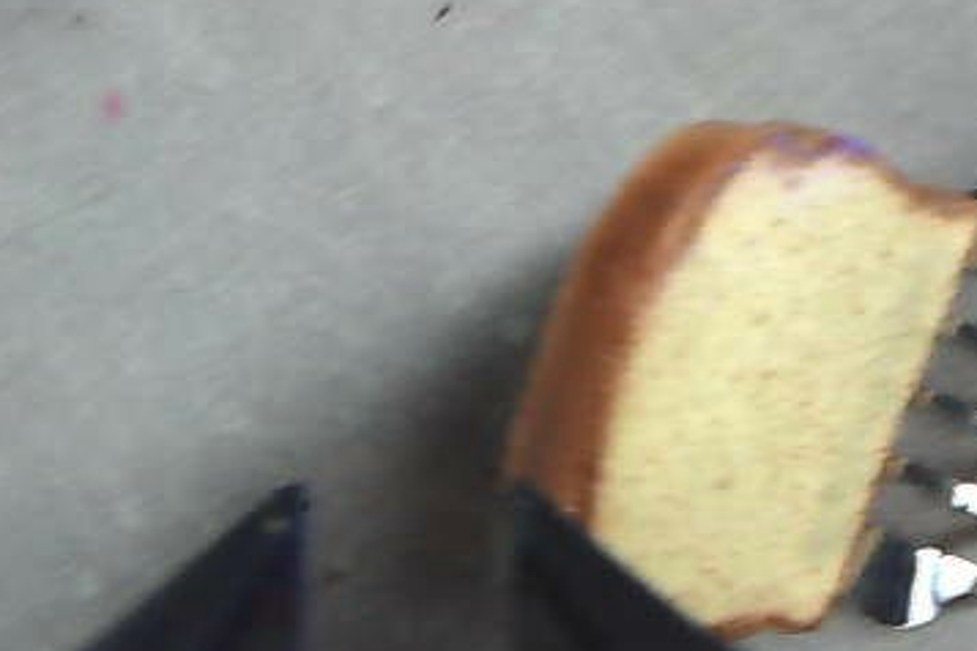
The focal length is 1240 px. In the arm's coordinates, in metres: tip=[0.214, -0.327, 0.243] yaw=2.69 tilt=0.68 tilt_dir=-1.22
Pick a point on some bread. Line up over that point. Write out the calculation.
Bread: at (751, 310)
Going straight down, the gripper lands at: (827, 466)
Error right in the picture ≈ -0.001 m
Error up in the picture ≈ 0.032 m
Picture right, in the arm's axes = (cos(yaw), sin(yaw)) = (cos(2.69), sin(2.69)) = (-0.900, 0.436)
Picture up, in the arm's axes = (-sin(yaw), cos(yaw)) = (-0.436, -0.900)
Move = error right × picture right + error up × picture up = -0.001 × (-0.900, 0.436) + 0.032 × (-0.436, -0.900) = (-0.013, -0.029) m
New position = tip + move = (0.214, -0.327) + (-0.013, -0.029) = (0.201, -0.356) m
Distance to move = √((-0.013)² + (-0.029)²) = 0.032 m
Lined up to begin with (within 0.02 m)? 0.032 ≥ 0.02, so no
